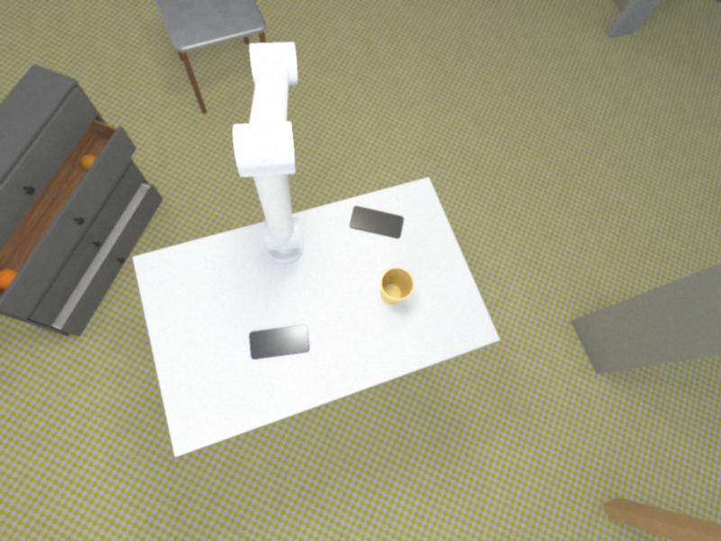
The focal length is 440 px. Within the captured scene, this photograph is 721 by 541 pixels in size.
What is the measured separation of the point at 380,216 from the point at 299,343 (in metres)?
0.45

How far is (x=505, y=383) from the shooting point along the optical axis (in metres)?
2.13

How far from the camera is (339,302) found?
1.24m

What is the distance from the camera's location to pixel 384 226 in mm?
1323

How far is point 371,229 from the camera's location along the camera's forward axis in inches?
51.80

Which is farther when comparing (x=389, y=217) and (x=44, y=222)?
(x=44, y=222)

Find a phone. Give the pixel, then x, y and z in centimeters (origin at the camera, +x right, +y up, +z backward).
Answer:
(278, 342), at (-21.8, -19.2, -118.5)

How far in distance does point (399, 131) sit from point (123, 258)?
1.59 meters

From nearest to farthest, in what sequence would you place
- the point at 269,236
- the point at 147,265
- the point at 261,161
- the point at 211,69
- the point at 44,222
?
1. the point at 261,161
2. the point at 269,236
3. the point at 147,265
4. the point at 44,222
5. the point at 211,69

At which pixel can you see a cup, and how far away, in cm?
(396, 285), 127.1 cm

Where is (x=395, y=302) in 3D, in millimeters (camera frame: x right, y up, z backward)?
(94, -87, -1206)

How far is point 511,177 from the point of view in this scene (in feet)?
8.22

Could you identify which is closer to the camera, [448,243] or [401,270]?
[401,270]

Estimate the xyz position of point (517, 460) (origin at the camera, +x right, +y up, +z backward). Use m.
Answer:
(0.719, -0.867, -2.026)

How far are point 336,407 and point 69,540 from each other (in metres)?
1.17

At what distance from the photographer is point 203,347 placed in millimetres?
1169

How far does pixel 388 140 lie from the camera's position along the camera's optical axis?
2.50 meters

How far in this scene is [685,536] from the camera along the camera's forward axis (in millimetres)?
1558

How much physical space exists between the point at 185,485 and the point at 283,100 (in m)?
1.72
